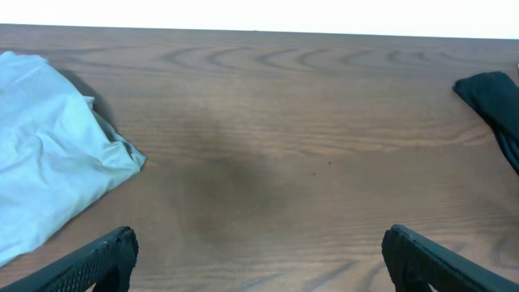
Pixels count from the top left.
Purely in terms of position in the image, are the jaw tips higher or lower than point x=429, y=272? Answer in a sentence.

In the image, the jaw tips appear higher than point x=429, y=272.

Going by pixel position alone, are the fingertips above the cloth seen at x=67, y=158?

No.

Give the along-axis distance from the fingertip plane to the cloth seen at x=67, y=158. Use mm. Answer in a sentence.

The approach-axis offset between the TCP and the cloth seen at x=67, y=158 is 239 mm.

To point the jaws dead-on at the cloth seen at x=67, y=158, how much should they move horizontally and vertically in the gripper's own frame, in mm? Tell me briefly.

Move 263 mm left and 98 mm down.

